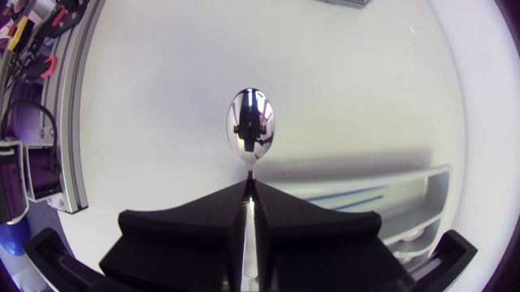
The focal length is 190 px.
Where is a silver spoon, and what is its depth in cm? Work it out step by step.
Location: (249, 113)
Edge pixels: (227, 133), (274, 133)
Apparent span = 274 - 227 = 47 px
True span ≈ 2.6 cm
Depth = focal length · true span / apparent span = 190 · 2.6 / 47 = 10.5 cm
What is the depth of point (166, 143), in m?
0.189
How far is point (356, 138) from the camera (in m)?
0.210
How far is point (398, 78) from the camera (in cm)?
22.1
